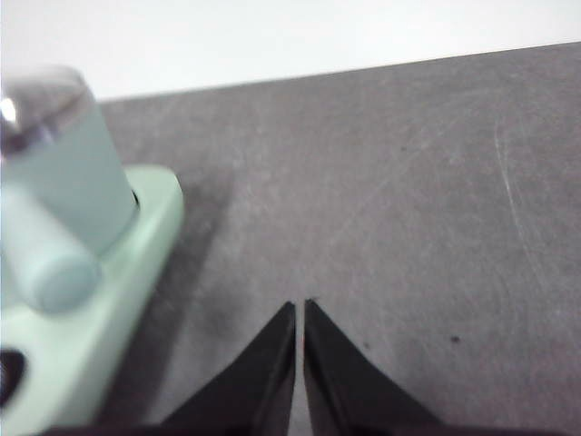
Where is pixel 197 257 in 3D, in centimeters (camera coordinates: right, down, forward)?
(-8.4, 3.4, 34.3)

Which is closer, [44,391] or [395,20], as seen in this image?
[44,391]

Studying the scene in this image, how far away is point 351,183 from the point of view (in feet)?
1.32

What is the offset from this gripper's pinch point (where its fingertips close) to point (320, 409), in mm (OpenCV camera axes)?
(4, 15, -28)

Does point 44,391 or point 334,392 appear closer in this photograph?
point 334,392

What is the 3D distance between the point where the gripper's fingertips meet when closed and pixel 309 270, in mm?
189

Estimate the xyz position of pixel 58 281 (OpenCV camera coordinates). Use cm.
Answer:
(-9.5, 2.6, 16.4)

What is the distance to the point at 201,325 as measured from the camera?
283 mm

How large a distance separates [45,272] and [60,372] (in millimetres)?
69

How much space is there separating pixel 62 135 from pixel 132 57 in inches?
20.83

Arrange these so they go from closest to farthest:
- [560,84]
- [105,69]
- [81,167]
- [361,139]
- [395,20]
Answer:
[81,167], [361,139], [560,84], [395,20], [105,69]

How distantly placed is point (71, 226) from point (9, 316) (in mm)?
61

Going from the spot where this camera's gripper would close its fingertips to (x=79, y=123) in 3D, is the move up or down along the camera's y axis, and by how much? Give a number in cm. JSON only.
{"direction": "up", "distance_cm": 8.6}

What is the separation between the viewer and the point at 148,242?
0.927ft

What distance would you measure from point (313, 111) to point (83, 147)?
365mm

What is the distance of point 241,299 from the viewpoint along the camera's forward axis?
29.8 cm

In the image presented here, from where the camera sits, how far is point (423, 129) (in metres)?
0.47

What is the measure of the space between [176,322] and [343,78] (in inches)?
19.56

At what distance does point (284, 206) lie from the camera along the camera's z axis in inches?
15.18

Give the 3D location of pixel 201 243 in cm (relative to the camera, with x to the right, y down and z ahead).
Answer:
(-8.5, 2.4, 35.8)

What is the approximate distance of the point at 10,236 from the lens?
0.19m

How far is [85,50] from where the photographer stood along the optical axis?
0.69 meters

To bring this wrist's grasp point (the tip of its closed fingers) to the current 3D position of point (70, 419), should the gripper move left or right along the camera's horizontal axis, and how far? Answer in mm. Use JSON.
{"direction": "left", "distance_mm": 109}

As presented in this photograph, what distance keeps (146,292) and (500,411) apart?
0.724ft

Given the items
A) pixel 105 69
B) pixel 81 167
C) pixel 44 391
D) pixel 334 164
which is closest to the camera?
pixel 44 391

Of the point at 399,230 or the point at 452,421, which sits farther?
the point at 399,230

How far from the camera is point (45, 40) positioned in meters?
0.68
